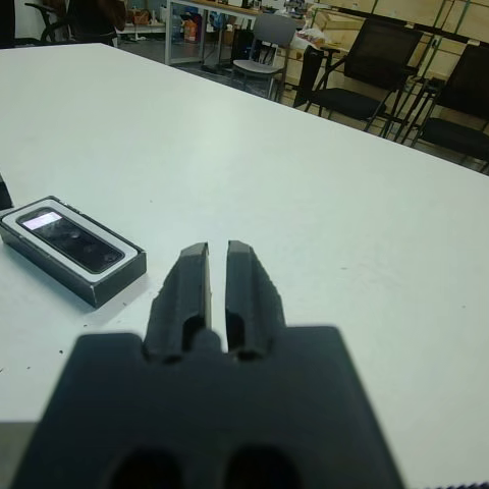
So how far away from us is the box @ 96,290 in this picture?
About 19.5 centimetres.
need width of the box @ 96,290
About 5.3 centimetres, judging by the image.
